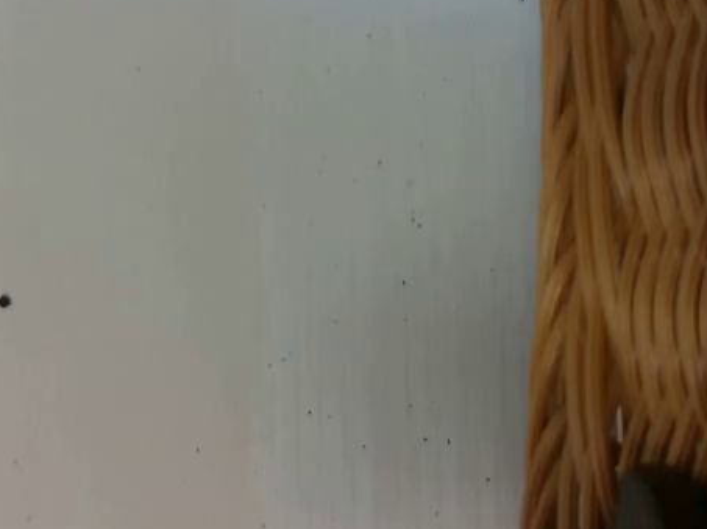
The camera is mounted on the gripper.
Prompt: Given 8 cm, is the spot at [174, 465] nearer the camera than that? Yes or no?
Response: no

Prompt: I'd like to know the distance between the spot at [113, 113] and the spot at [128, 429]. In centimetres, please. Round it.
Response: 6 cm or so.

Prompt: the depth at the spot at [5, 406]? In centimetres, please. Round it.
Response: It's 18 cm away.

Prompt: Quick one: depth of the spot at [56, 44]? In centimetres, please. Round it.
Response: I'd say 18 cm.

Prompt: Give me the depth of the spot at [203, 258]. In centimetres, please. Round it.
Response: Maybe 19 cm.

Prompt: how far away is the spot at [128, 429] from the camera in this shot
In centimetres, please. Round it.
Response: The depth is 18 cm.

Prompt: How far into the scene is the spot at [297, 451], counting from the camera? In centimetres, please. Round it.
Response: 19 cm, roughly.

